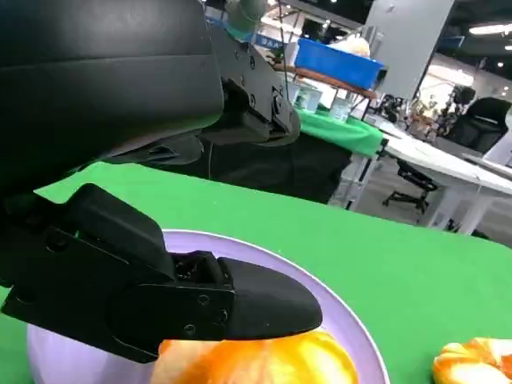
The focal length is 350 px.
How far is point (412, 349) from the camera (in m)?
0.27
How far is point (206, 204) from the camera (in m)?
0.42
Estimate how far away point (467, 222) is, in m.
2.21
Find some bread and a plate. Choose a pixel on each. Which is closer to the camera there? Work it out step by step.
Bread: pixel (253, 383), depth ≈ 14.1 cm
Plate: pixel (367, 345), depth ≈ 22.0 cm
Depths: 14.1 < 22.0
Closer: bread
